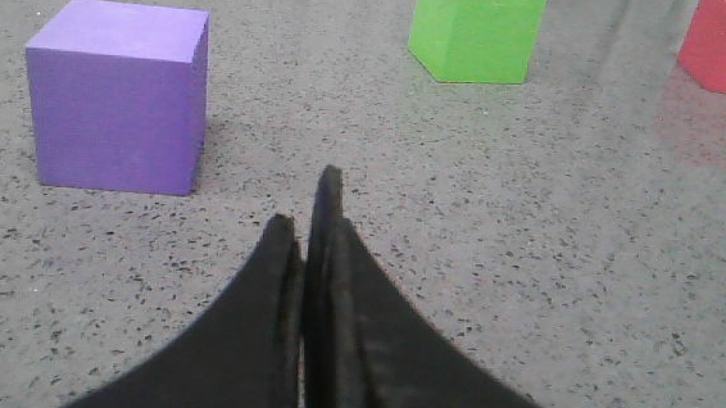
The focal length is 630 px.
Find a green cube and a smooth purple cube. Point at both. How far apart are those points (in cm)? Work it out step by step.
Green cube: at (479, 21), depth ≈ 38.7 cm
Smooth purple cube: at (119, 94), depth ≈ 23.7 cm
Offset in the image plane ≈ 18.1 cm
Depth offset = 38.7 − 23.7 = 15.0 cm
Distance = √(offset in the image plane² + depth offset²) = √(18.1² + 15.0²) = 23.5 cm
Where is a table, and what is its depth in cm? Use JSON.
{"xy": [571, 225], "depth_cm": 27.3}
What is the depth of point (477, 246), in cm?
25.2
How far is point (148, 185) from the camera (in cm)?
25.5
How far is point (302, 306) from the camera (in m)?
0.112
